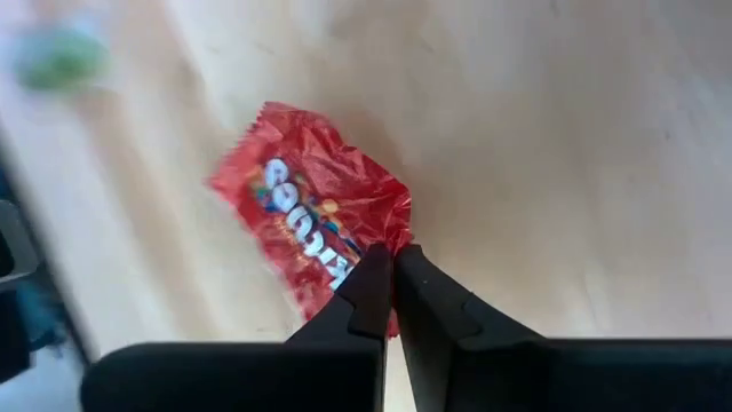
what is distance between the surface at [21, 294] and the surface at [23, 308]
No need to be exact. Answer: Around 1 cm, point to point.
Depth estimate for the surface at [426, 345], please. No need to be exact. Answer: Roughly 7 cm.
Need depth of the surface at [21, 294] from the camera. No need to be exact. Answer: Around 19 cm.
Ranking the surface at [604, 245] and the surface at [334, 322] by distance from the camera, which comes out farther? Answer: the surface at [604, 245]
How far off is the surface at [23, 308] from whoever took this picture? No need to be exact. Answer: Estimated at 19 cm.
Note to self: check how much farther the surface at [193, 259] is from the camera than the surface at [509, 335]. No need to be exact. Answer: 10 cm farther.
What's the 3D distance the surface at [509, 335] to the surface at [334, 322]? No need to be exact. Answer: I'd say 3 cm.
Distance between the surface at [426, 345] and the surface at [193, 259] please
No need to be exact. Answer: I get 12 cm.
